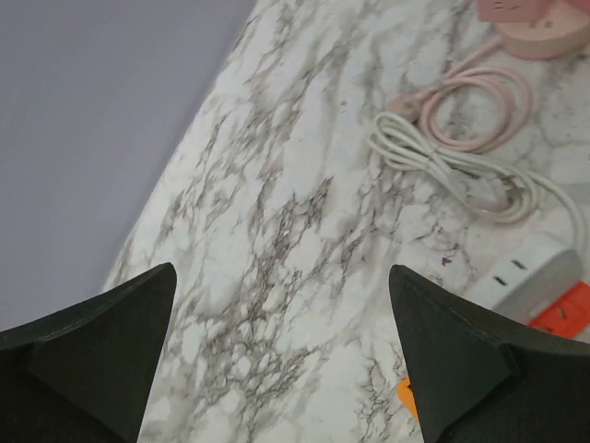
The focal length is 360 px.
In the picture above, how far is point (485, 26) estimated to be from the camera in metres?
0.397

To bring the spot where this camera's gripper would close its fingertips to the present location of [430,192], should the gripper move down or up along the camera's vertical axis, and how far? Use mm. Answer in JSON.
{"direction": "up", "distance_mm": 54}

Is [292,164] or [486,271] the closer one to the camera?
[486,271]

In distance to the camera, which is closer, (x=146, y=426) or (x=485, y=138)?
(x=485, y=138)

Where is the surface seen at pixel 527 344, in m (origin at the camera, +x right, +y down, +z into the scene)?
(0.044, 0.023, 0.068)

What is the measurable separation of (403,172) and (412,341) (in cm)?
30.8

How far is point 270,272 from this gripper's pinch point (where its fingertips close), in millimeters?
315

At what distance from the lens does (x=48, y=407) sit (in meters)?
0.074

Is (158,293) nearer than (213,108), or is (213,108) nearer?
(158,293)

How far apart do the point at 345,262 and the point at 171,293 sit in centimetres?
28.4

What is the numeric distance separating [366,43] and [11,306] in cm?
66.6

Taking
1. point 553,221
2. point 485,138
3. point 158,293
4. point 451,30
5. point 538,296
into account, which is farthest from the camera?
point 451,30

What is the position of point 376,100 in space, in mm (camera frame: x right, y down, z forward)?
(97, -156, 448)

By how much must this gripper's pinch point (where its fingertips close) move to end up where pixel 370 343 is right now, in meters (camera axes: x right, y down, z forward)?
(0.080, 0.101, 0.219)

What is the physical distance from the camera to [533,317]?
223 mm

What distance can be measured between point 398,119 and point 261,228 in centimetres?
22.3

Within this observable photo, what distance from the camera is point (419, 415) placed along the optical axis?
0.375 feet

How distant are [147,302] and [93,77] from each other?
1.745 feet

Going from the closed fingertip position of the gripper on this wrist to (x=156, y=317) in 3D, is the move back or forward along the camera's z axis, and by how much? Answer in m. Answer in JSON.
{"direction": "back", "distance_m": 0.021}

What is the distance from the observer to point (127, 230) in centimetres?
65.4

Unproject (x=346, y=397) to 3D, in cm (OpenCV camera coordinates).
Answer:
(4.9, 17.4, 36.6)

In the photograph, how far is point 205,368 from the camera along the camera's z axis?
47.2 cm

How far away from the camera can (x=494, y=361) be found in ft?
0.231

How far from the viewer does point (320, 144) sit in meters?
0.476

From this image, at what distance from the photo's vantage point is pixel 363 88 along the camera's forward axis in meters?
0.463

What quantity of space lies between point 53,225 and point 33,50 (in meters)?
0.252

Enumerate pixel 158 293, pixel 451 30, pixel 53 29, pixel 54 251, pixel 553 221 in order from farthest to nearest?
1. pixel 54 251
2. pixel 53 29
3. pixel 451 30
4. pixel 553 221
5. pixel 158 293
